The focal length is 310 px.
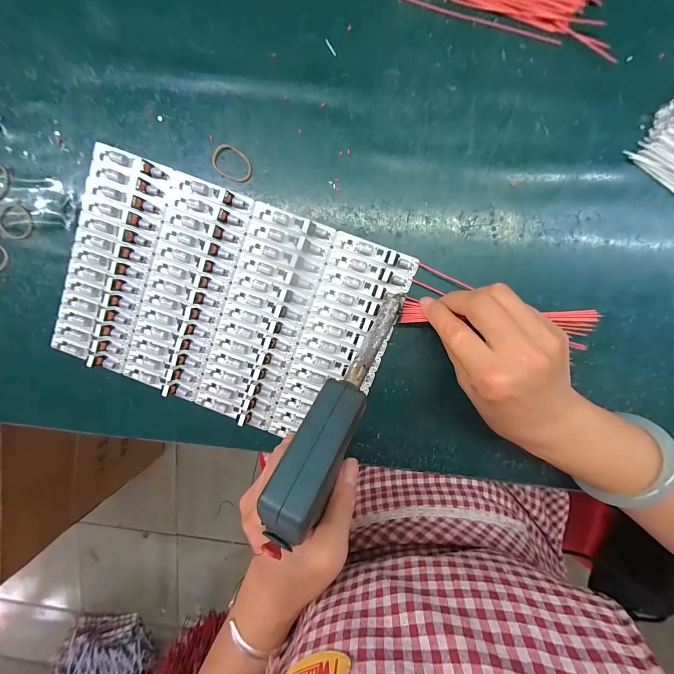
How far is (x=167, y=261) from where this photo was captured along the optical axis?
0.279 m

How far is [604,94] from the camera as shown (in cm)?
23.8

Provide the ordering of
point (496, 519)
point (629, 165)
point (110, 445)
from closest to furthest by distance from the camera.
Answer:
point (629, 165), point (496, 519), point (110, 445)

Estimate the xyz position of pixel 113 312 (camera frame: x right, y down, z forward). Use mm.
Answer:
(-204, -23, 284)

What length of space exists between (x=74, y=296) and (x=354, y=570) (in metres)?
0.338

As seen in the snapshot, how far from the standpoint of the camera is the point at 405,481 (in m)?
0.326

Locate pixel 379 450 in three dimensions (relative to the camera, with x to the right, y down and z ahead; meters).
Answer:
(0.040, 0.105, 0.289)

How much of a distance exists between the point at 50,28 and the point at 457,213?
37.3 cm

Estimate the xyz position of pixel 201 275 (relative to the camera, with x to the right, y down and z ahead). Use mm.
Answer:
(-119, -54, 272)

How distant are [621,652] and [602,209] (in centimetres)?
28.6

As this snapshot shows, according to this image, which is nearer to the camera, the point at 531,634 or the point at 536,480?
the point at 531,634

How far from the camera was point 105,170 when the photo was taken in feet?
0.870

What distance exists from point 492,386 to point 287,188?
22.0 cm

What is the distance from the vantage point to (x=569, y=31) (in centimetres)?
22.9

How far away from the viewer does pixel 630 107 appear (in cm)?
23.8

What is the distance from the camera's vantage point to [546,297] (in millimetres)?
260

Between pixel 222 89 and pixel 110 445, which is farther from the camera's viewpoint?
pixel 110 445

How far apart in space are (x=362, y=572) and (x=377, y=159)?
31.9cm

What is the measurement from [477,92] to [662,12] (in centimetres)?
13.9

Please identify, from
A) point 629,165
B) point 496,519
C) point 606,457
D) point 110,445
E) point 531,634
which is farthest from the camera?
point 110,445

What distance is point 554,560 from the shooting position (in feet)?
1.088

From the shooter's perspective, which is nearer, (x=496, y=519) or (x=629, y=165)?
(x=629, y=165)

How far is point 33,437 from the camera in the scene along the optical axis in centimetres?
63.7
